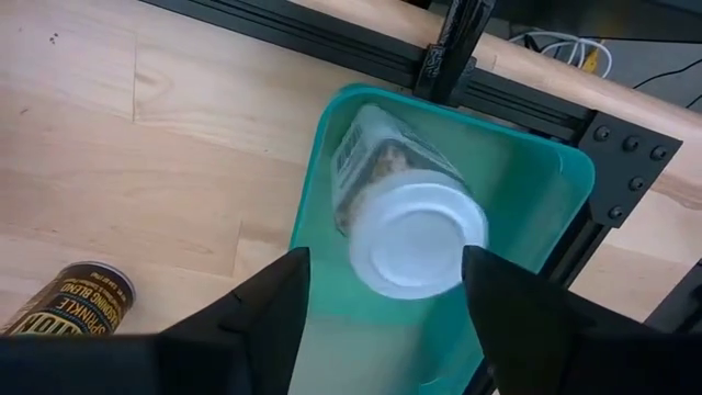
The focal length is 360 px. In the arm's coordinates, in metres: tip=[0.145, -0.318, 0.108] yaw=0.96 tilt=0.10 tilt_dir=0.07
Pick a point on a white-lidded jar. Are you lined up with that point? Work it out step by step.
White-lidded jar: pixel (411, 237)
Where the gripper would land: (385, 247)
Offset right in the picture ≈ 0.009 m
Offset up in the picture ≈ 0.003 m
Picture right, in the arm's axes = (cos(yaw), sin(yaw)) = (cos(0.96), sin(0.96)) = (0.574, 0.819)
Picture up, in the arm's axes = (-sin(yaw), cos(yaw)) = (-0.819, 0.574)
Move = offset right × picture right + offset up × picture up = 0.009 × (0.574, 0.819) + 0.003 × (-0.819, 0.574) = (0.003, 0.009) m
New position = tip + move = (0.145, -0.318) + (0.003, 0.009) = (0.148, -0.309) m
Length of the move = √(0.003² + 0.009²) = 0.009 m
Lined up (within 0.02 m)? 0.009 < 0.02, so yes
